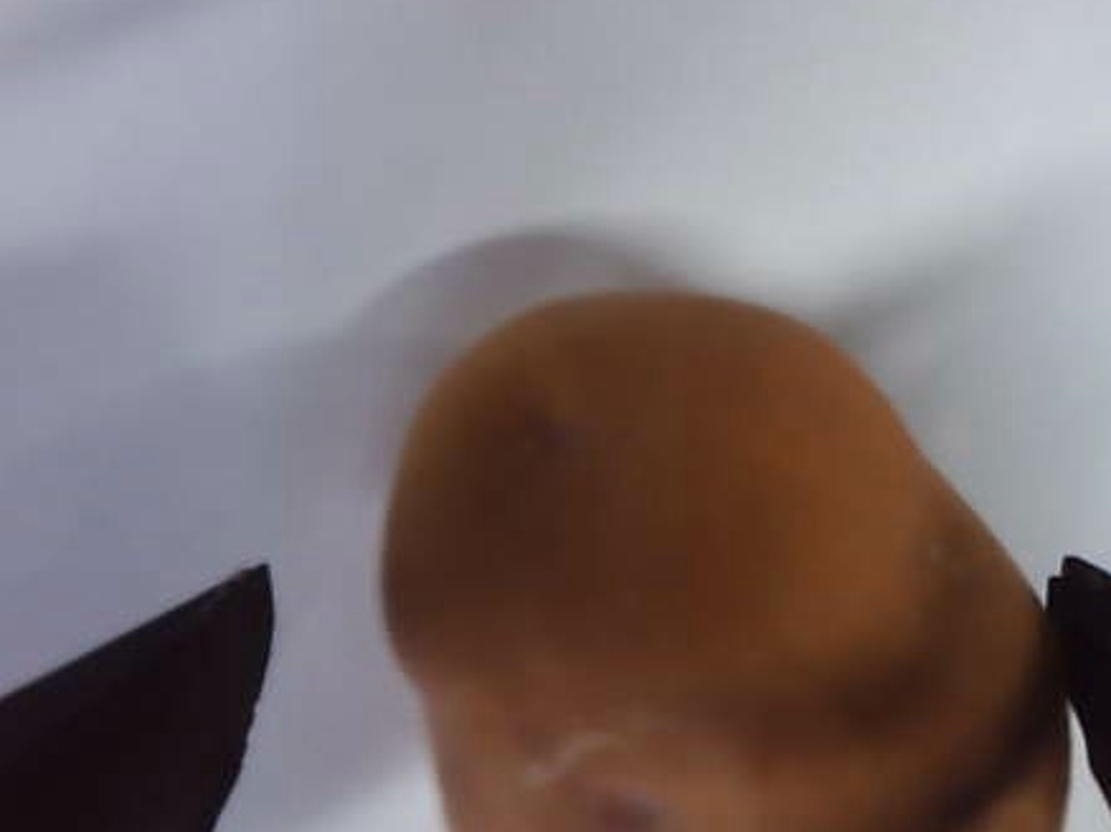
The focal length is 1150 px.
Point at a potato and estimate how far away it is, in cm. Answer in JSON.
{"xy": [711, 635], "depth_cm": 10.1}
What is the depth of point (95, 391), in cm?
14.8
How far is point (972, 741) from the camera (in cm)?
10.6
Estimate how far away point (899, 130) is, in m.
0.167
